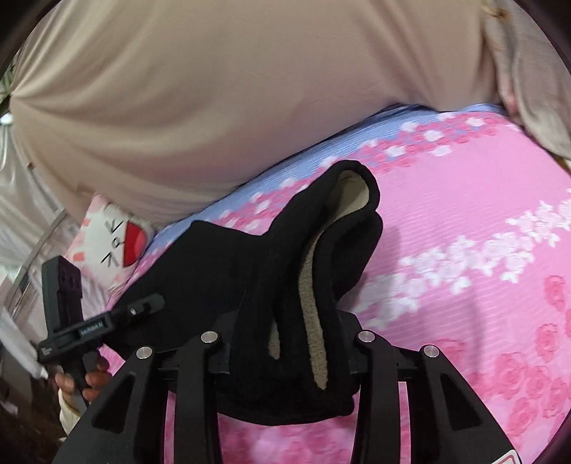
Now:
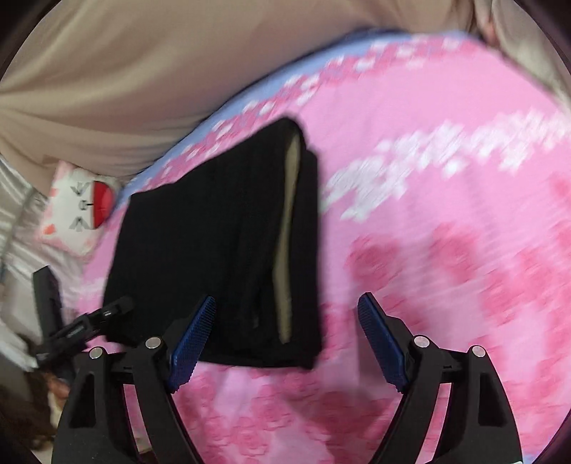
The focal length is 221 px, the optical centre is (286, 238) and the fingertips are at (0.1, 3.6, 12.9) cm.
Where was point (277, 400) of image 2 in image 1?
[303, 452]
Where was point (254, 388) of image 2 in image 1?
[285, 443]
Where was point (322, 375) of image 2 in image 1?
[340, 437]
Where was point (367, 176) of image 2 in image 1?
[391, 289]
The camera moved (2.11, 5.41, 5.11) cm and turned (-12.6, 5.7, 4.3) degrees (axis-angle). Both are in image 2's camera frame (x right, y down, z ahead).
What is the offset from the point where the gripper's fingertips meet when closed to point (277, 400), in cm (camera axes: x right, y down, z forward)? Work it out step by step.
Match in image 1: (303, 452)
Lens distortion: too large to triangulate
Depth by eye ~ 12.8 cm
Right of the camera ~ -0.6 cm
Down from the camera ~ 11.6 cm
Offset = (right, down, depth) - fingertips = (-0.6, 11.6, 12.8) - (0.1, 3.6, 12.9) = (-0.7, 8.0, -0.1) cm
Would the fingertips close on that exact spot? no
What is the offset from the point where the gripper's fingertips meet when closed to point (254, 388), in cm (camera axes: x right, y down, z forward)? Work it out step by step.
Match in image 1: (285, 443)
Lens distortion: too large to triangulate
Depth by eye ~ 14.0 cm
Right of the camera ~ -2.4 cm
Down from the camera ~ 11.5 cm
Offset = (right, down, depth) - fingertips = (-2.4, 11.5, 14.0) - (0.1, 3.6, 12.9) = (-2.5, 7.9, 1.1) cm
Would the fingertips close on that exact spot? no
